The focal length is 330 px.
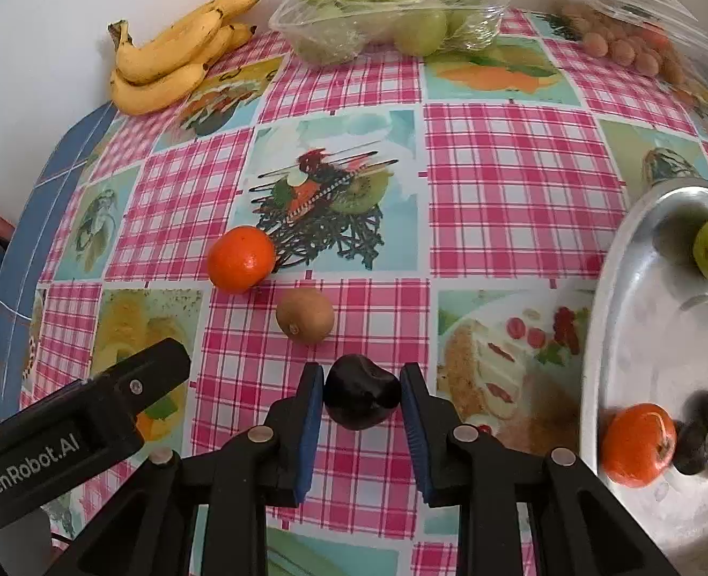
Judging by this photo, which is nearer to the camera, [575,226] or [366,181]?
[575,226]

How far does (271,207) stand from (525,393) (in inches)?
6.72

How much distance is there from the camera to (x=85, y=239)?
0.242m

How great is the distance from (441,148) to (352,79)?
0.335ft

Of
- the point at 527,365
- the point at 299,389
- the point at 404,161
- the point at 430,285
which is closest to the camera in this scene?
the point at 299,389

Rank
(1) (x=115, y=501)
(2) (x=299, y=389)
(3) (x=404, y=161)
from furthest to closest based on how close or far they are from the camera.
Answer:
(3) (x=404, y=161) > (2) (x=299, y=389) > (1) (x=115, y=501)

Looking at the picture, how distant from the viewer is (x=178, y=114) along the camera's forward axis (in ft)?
0.883

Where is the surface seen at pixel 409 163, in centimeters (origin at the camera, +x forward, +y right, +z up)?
(17.8, 3.2, 7.1)

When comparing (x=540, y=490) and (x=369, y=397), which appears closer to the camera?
(x=540, y=490)

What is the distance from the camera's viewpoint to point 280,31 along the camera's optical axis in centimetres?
18.6

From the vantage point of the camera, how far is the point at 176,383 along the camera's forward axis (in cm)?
11.2

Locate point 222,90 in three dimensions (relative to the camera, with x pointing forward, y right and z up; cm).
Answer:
(26.4, -13.0, 19.4)

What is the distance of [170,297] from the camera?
0.187 meters

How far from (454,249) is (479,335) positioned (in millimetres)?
44

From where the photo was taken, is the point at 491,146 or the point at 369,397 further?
the point at 491,146

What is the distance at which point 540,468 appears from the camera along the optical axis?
0.065 metres

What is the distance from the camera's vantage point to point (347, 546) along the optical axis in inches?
4.64

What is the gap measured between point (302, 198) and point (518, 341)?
140mm

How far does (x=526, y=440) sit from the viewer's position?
4.66 inches

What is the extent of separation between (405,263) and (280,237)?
0.073 m

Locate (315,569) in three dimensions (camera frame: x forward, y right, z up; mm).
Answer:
(115, -19, -136)

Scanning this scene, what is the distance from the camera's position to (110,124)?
0.332m

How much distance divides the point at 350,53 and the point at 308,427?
25.3 cm
